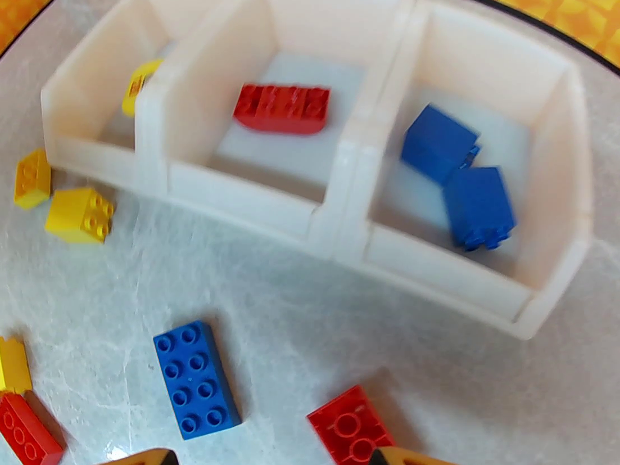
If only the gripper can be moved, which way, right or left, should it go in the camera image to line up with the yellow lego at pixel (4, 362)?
left
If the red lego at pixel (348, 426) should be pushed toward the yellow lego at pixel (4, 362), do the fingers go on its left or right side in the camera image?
right
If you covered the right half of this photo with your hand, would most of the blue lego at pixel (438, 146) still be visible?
no
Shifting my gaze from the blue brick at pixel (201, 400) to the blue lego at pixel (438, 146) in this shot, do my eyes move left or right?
right
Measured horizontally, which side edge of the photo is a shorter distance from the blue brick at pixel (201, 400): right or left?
left
